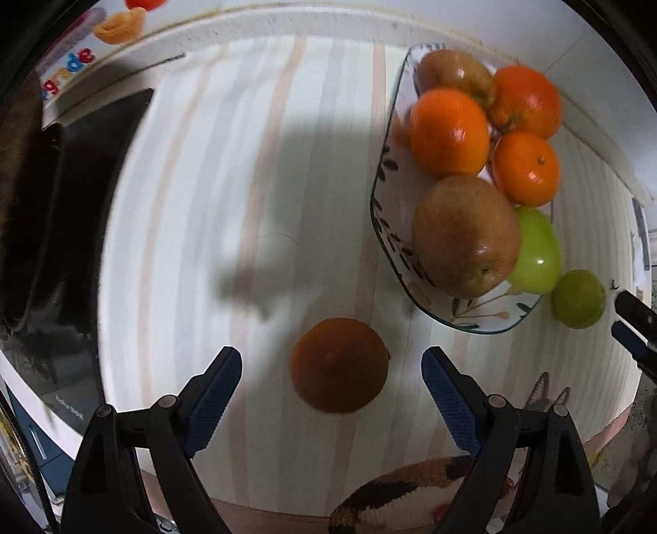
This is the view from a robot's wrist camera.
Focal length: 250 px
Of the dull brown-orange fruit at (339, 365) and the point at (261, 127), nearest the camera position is the dull brown-orange fruit at (339, 365).
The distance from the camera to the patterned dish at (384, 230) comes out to 14 cm.
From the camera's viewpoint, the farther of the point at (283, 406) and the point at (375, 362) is the point at (283, 406).
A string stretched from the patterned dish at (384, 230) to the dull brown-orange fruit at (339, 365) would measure 8 cm.
